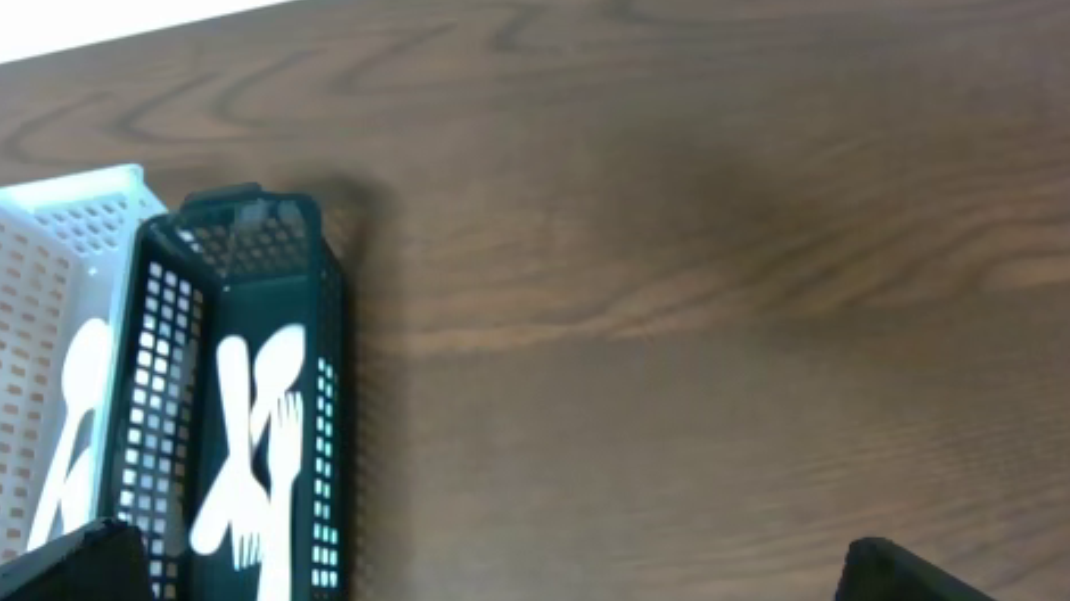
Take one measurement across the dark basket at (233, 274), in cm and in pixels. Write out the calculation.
True size ~ 13.4 cm
Opposite edges: (108, 452), (345, 455)
Size in the image = sqrt((345 - 108)**2 + (455 - 452)**2) = 237 px
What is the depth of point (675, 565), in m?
0.41
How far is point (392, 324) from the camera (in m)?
0.51
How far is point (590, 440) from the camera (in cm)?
45.0
